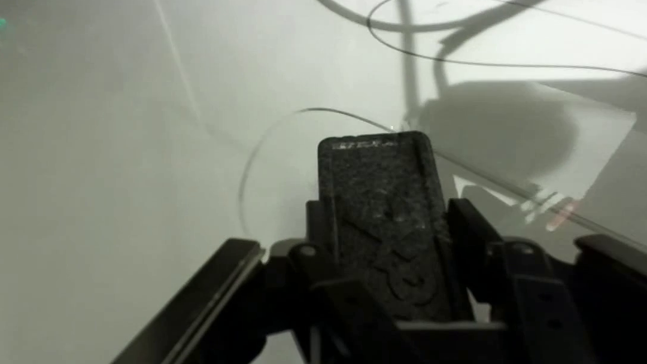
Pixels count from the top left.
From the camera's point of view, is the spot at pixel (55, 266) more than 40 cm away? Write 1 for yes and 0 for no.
0
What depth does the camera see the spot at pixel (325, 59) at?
about 30.1 cm
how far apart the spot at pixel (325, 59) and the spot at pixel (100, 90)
about 16.3 cm
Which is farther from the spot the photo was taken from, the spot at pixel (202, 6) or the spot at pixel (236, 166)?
the spot at pixel (202, 6)
